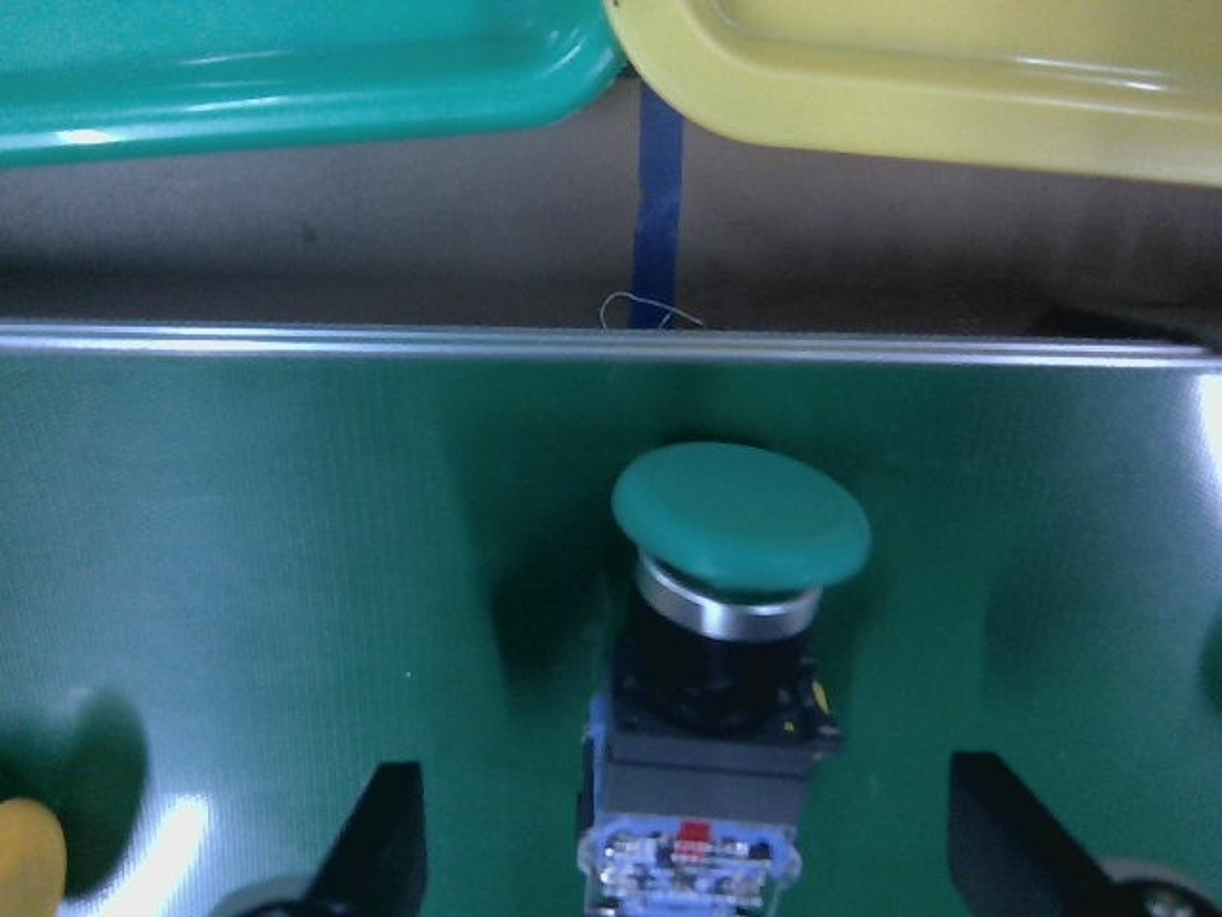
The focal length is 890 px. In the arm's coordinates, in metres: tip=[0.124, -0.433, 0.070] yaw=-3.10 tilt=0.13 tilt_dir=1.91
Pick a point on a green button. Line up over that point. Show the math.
Green button: at (739, 516)
Going straight down, the gripper lands at: (680, 778)
Gap right in the picture ≈ 0.008 m
Gap up in the picture ≈ 0.052 m
Picture right, in the arm's axes = (cos(yaw), sin(yaw)) = (cos(-3.10), sin(-3.10)) = (-0.999, -0.042)
Picture up, in the arm's axes = (-sin(yaw), cos(yaw)) = (0.042, -0.999)
Move = gap right × picture right + gap up × picture up = 0.008 × (-0.999, -0.042) + 0.052 × (0.042, -0.999) = (-0.006, -0.052) m
Target = tip + move = (0.124, -0.433) + (-0.006, -0.052) = (0.118, -0.485) m
Length of the move = √((-0.006)² + (-0.052)²) = 0.052 m
Lined up already (within 0.02 m)? 0.052 ≥ 0.02, so no
